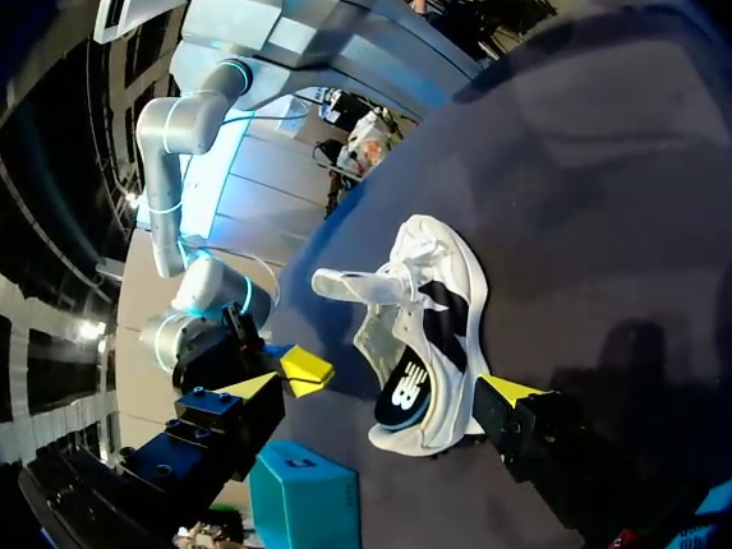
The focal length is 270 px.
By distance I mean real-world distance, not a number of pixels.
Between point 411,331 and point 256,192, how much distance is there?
8.489ft

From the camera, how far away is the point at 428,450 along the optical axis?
0.205 metres

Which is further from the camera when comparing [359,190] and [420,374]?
[359,190]

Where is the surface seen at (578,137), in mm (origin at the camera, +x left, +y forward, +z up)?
(-235, 203, 156)

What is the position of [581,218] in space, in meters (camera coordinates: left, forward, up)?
(-0.211, 0.199, 0.056)

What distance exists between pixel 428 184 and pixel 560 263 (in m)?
0.263

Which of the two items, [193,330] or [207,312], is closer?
[193,330]

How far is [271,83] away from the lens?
22.08 inches

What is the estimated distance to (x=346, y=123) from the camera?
8.057 feet

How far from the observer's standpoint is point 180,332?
0.900 ft

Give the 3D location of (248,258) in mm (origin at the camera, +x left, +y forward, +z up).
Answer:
(1012, 2171, 138)

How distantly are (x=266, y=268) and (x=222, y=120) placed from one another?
1.890m

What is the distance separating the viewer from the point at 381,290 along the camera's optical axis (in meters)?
0.238

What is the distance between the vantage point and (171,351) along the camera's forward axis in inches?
10.62

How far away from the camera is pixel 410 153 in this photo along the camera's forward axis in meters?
0.487

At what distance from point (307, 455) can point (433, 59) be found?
108.8 centimetres

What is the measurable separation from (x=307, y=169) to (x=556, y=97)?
9.473 ft

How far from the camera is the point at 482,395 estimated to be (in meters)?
0.091

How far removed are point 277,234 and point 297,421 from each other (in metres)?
1.999

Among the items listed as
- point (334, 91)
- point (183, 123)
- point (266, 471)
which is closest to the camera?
point (183, 123)

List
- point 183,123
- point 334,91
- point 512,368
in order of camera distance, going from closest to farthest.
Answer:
point 512,368 → point 183,123 → point 334,91

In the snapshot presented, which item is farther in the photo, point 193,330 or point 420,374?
point 193,330

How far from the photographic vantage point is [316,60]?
545 mm
